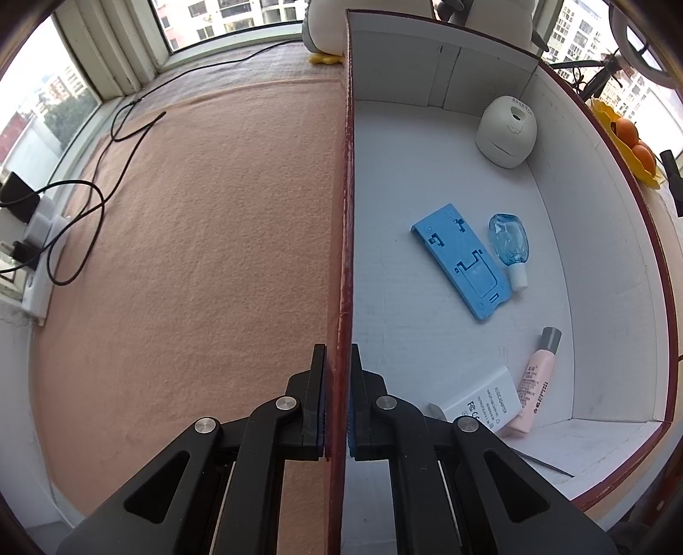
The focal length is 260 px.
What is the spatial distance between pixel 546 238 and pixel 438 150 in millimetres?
121

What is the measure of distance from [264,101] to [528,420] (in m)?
0.354

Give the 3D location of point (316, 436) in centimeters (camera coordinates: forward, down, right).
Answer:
(6.5, 4.3, -0.6)

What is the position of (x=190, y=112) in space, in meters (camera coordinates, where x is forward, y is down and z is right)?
(0.229, -0.206, -0.176)

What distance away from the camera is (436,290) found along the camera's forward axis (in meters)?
0.157

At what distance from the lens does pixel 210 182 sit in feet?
0.622

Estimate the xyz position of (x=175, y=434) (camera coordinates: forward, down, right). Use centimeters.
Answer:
(13.1, 10.1, -10.8)

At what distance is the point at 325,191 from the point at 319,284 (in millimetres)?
71

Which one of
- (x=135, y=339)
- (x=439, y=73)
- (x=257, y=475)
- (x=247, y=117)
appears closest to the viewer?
(x=257, y=475)

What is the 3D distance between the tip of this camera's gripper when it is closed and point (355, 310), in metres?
0.032

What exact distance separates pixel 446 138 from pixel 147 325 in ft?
0.960

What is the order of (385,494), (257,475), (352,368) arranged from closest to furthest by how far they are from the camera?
(257,475) → (352,368) → (385,494)

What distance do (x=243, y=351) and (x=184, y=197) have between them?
0.460ft

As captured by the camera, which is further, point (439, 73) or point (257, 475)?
point (439, 73)

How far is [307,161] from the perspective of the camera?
192 mm

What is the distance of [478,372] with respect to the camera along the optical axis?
141mm

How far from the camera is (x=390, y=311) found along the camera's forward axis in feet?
0.506

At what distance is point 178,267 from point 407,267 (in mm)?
160

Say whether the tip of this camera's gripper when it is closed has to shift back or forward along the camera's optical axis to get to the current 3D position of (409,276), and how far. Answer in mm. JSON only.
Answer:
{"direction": "forward", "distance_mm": 30}

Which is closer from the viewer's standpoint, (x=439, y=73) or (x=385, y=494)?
(x=385, y=494)

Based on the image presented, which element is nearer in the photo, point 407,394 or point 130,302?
point 407,394

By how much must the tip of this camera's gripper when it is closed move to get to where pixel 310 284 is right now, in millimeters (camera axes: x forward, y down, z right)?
(31, -34, -16)

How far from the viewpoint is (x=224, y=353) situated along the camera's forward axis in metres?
0.148

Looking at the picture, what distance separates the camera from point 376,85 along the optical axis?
0.199 metres

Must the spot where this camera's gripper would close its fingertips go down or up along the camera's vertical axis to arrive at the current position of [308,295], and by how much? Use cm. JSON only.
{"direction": "up", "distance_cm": 2.8}

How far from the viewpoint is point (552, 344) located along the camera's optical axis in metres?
0.128

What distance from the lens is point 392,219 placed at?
0.173 metres
